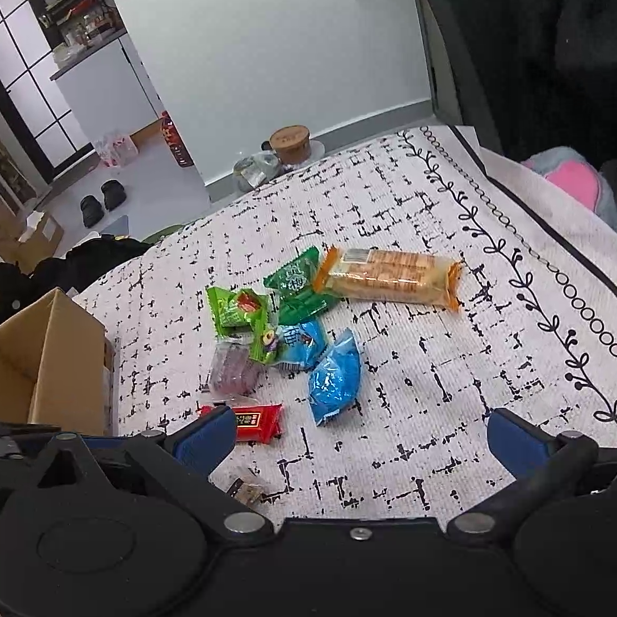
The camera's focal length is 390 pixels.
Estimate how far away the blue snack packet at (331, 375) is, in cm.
25.2
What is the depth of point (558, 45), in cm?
21.9
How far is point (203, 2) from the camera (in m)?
0.85
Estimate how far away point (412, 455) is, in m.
0.23
